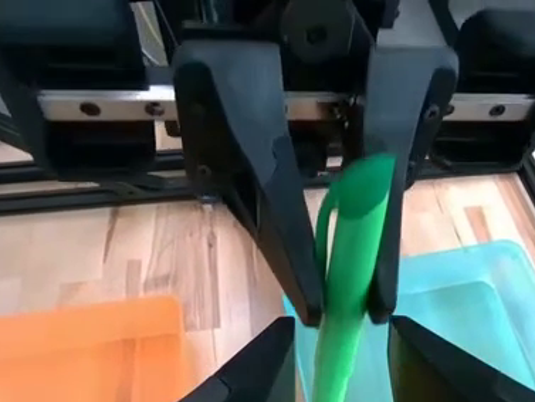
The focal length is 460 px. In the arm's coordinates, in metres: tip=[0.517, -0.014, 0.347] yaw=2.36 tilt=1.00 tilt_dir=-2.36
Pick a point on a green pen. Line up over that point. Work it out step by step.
Green pen: pixel (356, 196)
Spot straight below the gripper: (339, 379)
Error right in the picture: about 0.002 m
Error up in the picture: about 0.028 m
Picture right, in the arm's axes = (cos(yaw), sin(yaw)) = (cos(2.36), sin(2.36)) = (-0.710, 0.704)
Picture up, in the arm's axes = (-sin(yaw), cos(yaw)) = (-0.704, -0.710)
Move = error right * picture right + error up * picture up = 0.002 * (-0.710, 0.704) + 0.028 * (-0.704, -0.710) = (-0.021, -0.018) m
Goal = tip + move = (0.517, -0.014) + (-0.021, -0.018) = (0.496, -0.032) m
Distance to move = sqrt((-0.021)^2 + (-0.018)^2) = 0.028 m
Lined up already (within 0.02 m)? 0.028 >= 0.02, so no
